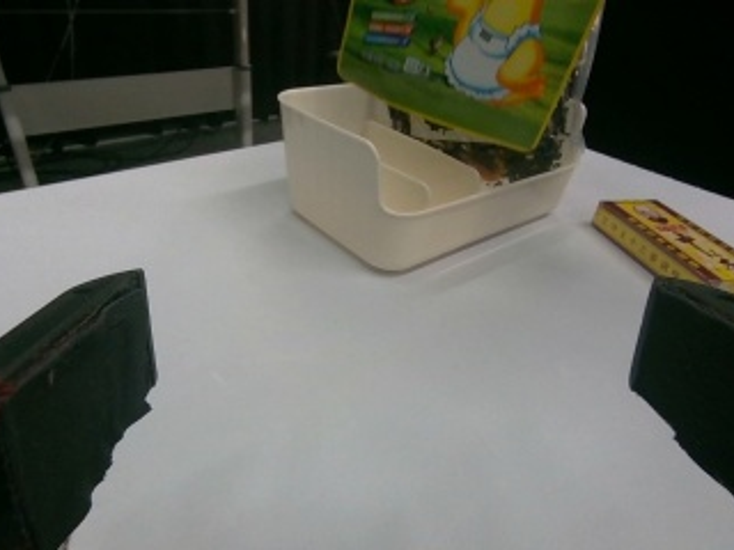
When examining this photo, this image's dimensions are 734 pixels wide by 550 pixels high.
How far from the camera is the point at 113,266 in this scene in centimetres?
31.9

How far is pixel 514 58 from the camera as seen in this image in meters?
0.302

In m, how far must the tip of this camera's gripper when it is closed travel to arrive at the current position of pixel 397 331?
0.184

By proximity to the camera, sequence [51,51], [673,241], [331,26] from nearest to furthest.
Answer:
[673,241], [51,51], [331,26]

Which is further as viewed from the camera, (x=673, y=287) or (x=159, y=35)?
(x=159, y=35)

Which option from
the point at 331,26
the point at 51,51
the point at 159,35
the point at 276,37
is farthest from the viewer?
the point at 331,26

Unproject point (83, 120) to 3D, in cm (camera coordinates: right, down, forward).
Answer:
(-90.7, -49.5, 154.9)

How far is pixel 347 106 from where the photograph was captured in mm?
405

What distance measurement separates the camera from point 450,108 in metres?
0.329

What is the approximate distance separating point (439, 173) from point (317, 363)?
18.1 centimetres

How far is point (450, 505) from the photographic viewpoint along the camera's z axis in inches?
8.11

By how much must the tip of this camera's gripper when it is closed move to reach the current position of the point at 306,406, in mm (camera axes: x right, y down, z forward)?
(-35, 56, 127)

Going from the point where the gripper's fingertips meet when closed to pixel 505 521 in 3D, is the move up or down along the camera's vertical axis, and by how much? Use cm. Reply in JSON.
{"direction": "down", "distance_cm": 9.2}

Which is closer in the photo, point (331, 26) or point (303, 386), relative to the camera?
point (303, 386)

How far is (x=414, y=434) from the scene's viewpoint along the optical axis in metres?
0.235

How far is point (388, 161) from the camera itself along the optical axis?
409 mm

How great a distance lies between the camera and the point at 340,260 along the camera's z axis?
35.4 centimetres

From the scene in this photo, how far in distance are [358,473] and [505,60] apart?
250mm

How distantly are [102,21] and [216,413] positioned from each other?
1804 mm

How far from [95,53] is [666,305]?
1.951 metres

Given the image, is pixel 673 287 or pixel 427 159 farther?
pixel 427 159

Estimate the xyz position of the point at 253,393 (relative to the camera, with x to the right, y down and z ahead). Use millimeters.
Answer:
(-56, 58, 244)

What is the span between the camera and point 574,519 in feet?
0.681

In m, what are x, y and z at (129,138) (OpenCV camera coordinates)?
(-1.032, -0.592, 2.116)

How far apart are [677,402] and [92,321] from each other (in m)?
0.091

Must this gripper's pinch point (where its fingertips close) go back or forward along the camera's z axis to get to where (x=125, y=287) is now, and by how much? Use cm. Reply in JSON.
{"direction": "back", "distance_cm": 3.5}

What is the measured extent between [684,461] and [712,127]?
3.052 ft
